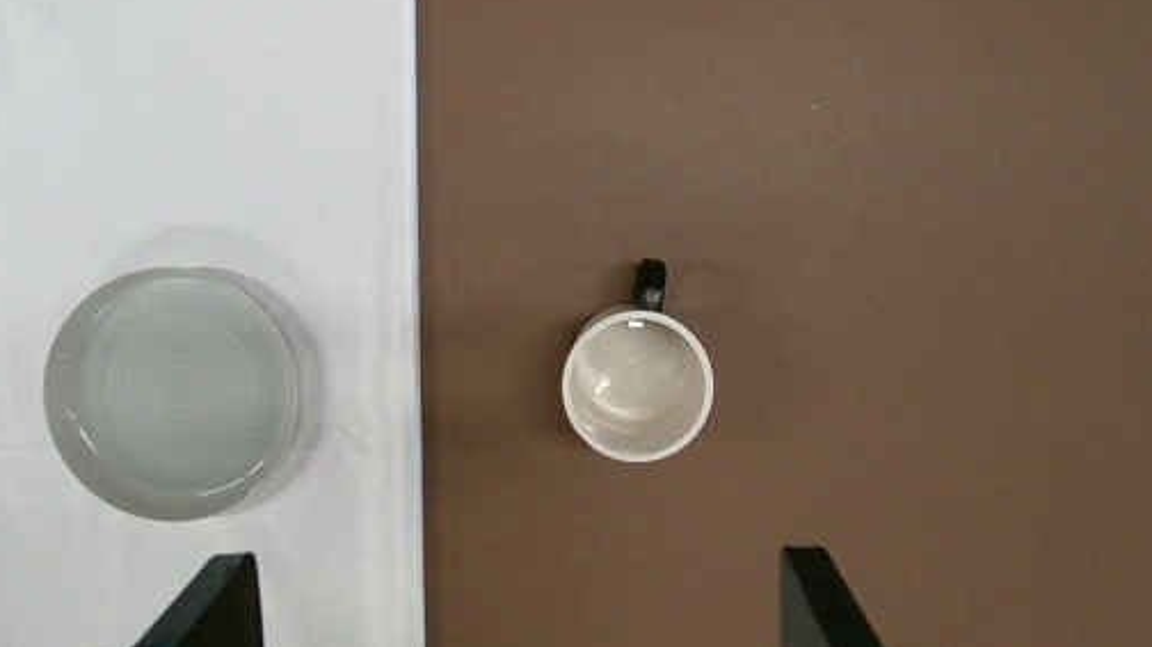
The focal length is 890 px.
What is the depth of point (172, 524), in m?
0.65
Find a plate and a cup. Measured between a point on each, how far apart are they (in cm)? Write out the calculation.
Plate: pixel (170, 366), depth ≈ 64.5 cm
Cup: pixel (636, 371), depth ≈ 63.5 cm
Offset in the image plane ≈ 34.0 cm
Depth offset = 64.5 - 63.5 = 1.0 cm
Straight-line distance = √(offset in the image plane² + depth offset²) = √(34.0² + 1.0²) = 34.0 cm
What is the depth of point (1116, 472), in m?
0.63
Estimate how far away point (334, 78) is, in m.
0.64
